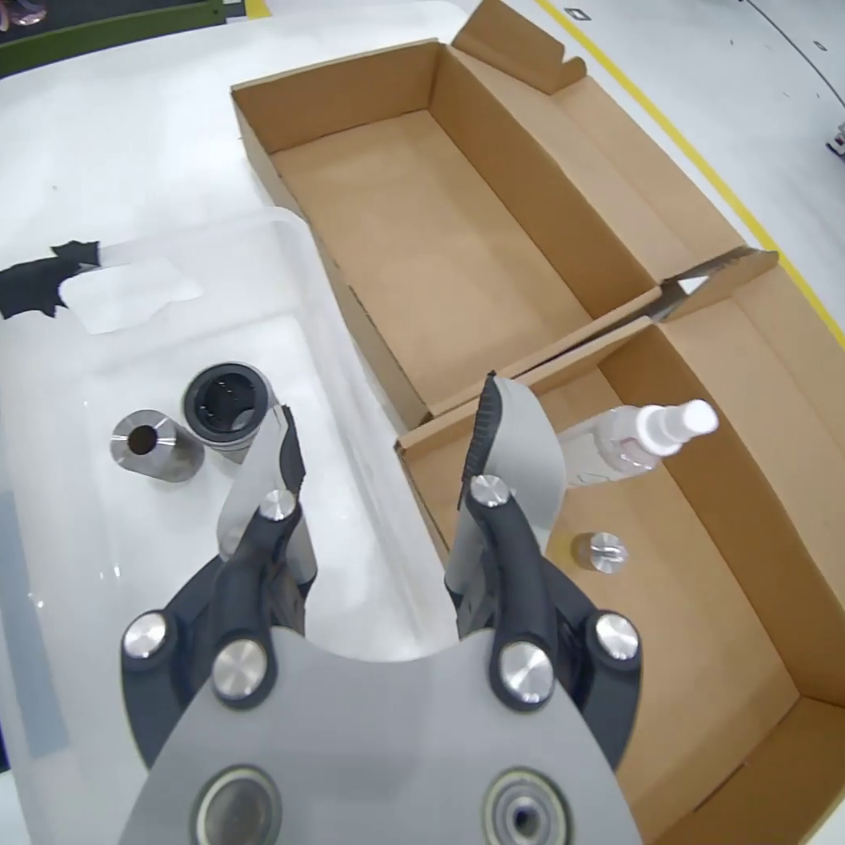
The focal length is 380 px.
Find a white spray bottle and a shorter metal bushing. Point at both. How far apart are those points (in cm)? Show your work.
White spray bottle: at (625, 441), depth ≈ 19.7 cm
Shorter metal bushing: at (152, 444), depth ≈ 23.7 cm
Offset across the image ≈ 27.3 cm
Depth offset = 23.7 − 19.7 = 4.0 cm
Total distance = √(offset across the image² + depth offset²) = √(27.3² + 4.0²) = 27.6 cm
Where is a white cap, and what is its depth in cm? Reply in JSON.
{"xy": [664, 426], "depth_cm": 17.8}
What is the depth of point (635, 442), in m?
0.19
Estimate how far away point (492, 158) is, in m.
0.36
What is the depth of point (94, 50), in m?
0.63
